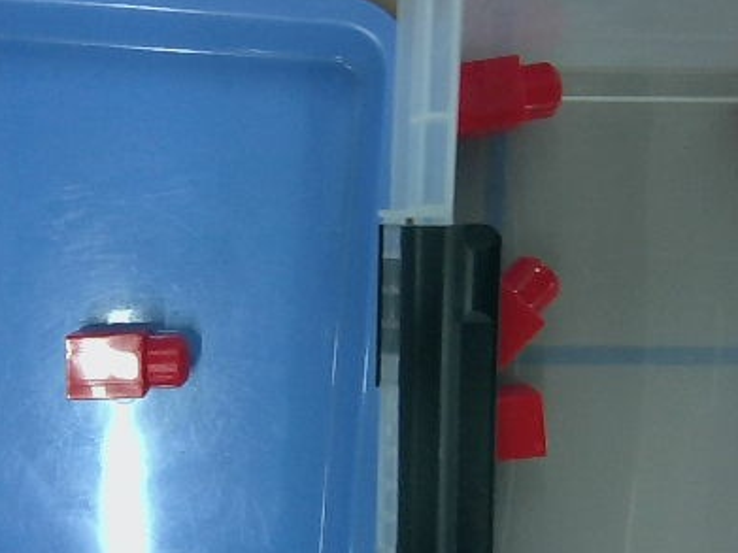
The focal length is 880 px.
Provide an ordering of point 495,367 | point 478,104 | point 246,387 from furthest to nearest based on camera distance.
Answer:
point 246,387
point 478,104
point 495,367

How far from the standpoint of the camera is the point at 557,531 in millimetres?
462

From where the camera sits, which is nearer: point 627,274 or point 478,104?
point 478,104

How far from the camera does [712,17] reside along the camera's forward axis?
38.1cm

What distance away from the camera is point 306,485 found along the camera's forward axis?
0.449m

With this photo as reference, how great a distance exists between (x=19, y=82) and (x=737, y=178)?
362 mm

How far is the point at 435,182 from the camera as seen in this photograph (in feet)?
0.903

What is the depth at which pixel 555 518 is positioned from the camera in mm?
461

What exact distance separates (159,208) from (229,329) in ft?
0.230

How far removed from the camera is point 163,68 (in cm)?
43.2

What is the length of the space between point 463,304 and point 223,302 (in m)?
0.195

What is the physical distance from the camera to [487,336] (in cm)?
27.8

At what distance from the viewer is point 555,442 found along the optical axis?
0.460m

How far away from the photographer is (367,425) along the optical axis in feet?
1.409

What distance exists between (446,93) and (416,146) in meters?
0.019

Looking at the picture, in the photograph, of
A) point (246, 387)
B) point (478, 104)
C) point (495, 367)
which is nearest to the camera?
point (495, 367)

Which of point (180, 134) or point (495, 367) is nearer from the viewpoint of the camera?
point (495, 367)

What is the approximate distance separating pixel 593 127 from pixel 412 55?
7.99 inches

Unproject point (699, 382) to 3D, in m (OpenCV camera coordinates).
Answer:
(0.171, 0.055, 0.468)

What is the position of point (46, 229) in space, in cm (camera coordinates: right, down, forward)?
(-16.2, -2.4, 43.0)

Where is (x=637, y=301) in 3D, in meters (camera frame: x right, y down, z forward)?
(0.137, 0.013, 0.462)

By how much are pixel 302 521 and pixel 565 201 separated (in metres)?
0.213

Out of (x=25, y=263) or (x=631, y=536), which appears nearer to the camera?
(x=25, y=263)
